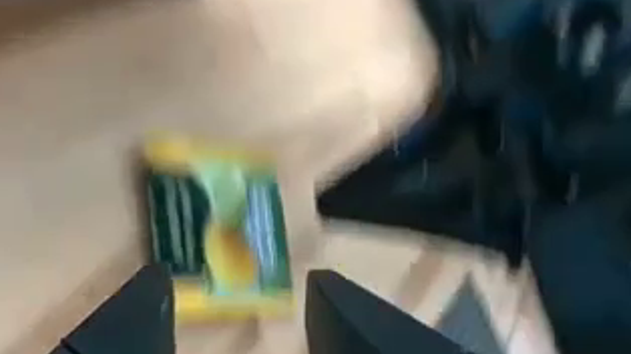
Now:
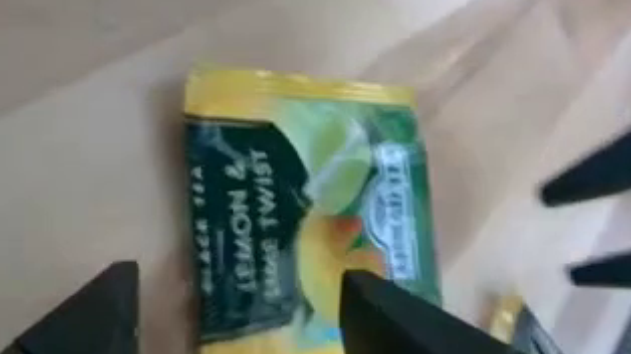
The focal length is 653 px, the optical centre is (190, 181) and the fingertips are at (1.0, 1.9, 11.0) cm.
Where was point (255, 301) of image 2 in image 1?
[182, 270]
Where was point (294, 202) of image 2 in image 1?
[203, 215]
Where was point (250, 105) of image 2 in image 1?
[179, 159]
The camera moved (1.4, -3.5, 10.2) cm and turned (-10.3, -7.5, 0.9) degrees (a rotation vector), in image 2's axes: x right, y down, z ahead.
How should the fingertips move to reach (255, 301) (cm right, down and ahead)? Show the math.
In image 1: (182, 270)
Lens distortion: small
With the camera's turn undone = (182, 270) rotated by (10.3, 7.5, -0.9) degrees = (268, 152)
Shift in y = 152 − 301 = -149 px
Pixels from centre = 152 − 181 = -29 px
Depth = (focal length × move down − pixels from centre × move ahead) ÷ shift = (653 × (-3.5) − (-29) × 10.2) ÷ (-149) = (-2285.5 − (-295.8)) ÷ (-149) = -1989.7 ÷ (-149) = 13.4 cm
Right of the camera = (x − centre x) × depth ÷ focal length = (255 − 190) × 13.4 ÷ 653 = 1.3 cm
Down from the camera = (y − centre y) × depth ÷ focal length = (301 − 181) × 13.4 ÷ 653 = 2.5 cm
From the fingertips = (right, down, depth) − fingertips = (1.3, 2.5, 13.4) − (1.0, 1.9, 11.0) = (0.3, 0.6, 2.4) cm
Is that point where the fingertips would close? no
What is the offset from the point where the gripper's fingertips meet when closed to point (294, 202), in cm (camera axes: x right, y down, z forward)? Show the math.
In image 1: (203, 215)
Lens distortion: small
With the camera's turn undone = (203, 215) rotated by (10.3, 7.5, -0.9) degrees = (289, 96)
Shift in y = 96 − 202 = -106 px
Pixels from centre = 96 − 181 = -85 px
Depth = (focal length × move down − pixels from centre × move ahead) ÷ shift = (653 × (-3.5) − (-85) × 10.2) ÷ (-106) = (-2285.5 − (-867)) ÷ (-106) = -1418.5 ÷ (-106) = 13.4 cm
Right of the camera = (x − centre x) × depth ÷ focal length = (294 − 190) × 13.4 ÷ 653 = 2.1 cm
Down from the camera = (y − centre y) × depth ÷ focal length = (202 − 181) × 13.4 ÷ 653 = 0.4 cm
From the fingertips = (right, down, depth) − fingertips = (2.1, 0.4, 13.4) − (1.0, 1.9, 11.0) = (1.1, -1.5, 2.4) cm
Is that point where the fingertips would close? no
